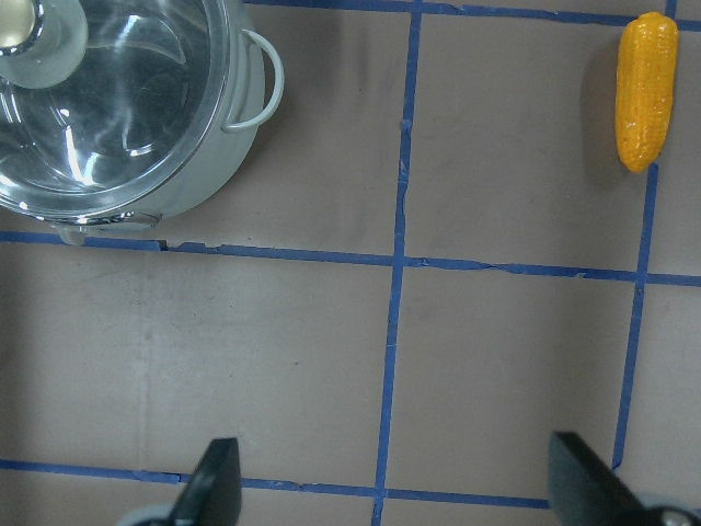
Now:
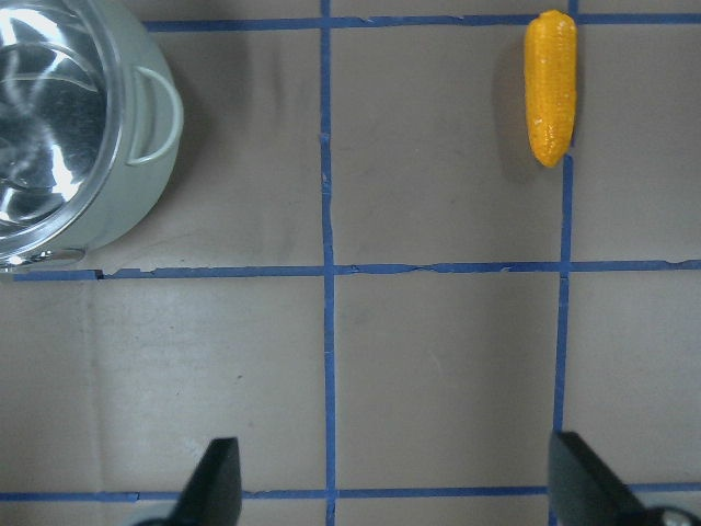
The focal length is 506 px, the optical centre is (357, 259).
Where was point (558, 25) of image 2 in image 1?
[660, 27]
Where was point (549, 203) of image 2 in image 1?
[631, 210]
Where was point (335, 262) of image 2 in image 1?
[406, 253]
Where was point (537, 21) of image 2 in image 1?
[637, 22]
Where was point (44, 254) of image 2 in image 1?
[123, 216]
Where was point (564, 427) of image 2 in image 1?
[626, 444]
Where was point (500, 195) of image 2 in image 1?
[580, 198]
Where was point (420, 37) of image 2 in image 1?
[513, 31]
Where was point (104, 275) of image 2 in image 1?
[168, 247]
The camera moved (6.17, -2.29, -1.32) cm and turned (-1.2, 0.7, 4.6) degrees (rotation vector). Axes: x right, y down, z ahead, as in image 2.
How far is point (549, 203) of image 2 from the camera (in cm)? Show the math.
In image 1: (631, 210)
Lens distortion: small
Corrected for the turn = (631, 210) rotated by (1.2, -0.7, -4.6) degrees = (619, 178)
Shift in x = 619 - 549 = 70 px
Pixels from centre = 619 - 357 = 262 px
Depth = (focal length * move right - pixels from centre * move ahead) / shift = (506 * 6.17 - 262 * (-1.32)) / 70 = (3122.02 - (-345.84)) / 70 = 3467.86 / 70 = 49.5 cm
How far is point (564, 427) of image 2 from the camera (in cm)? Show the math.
In image 1: (626, 444)
Lens distortion: small
Corrected for the turn = (626, 444) rotated by (1.2, -0.7, -4.6) degrees = (630, 409)
Shift in x = 630 - 564 = 66 px
Pixels from centre = 630 - 357 = 273 px
Depth = (focal length * move right - pixels from centre * move ahead) / shift = (506 * 6.17 - 273 * (-1.32)) / 66 = (3122.02 - (-360.36)) / 66 = 3482.38 / 66 = 52.8 cm
